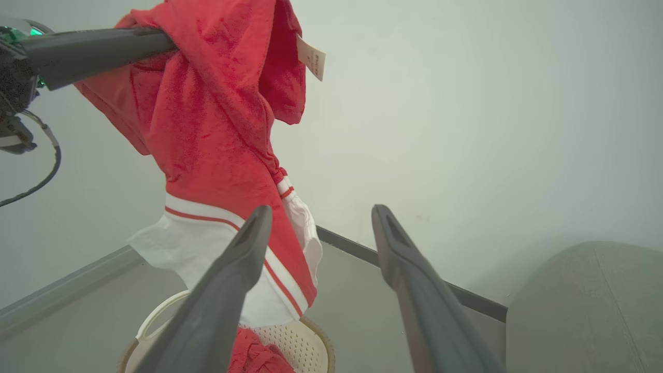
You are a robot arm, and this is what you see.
In the depth comparison of the basket at (298, 345) and the point at (177, 202), the closer one is the point at (177, 202).
The depth of the point at (531, 185) is 18 in.
Comparing the point at (216, 348) and the point at (292, 271), the more distant object is the point at (292, 271).
The point at (58, 69) is at a depth of 5 in.
In this image, the depth of the point at (522, 200) is roughly 19 in.
The distance from the basket at (298, 345) to the point at (531, 185) is 21 in.
The 3D distance between the point at (58, 69) and the point at (184, 317) comes to 6 in.
The straight-line distance between the point at (522, 200) and the point at (177, 202) is 22 in.
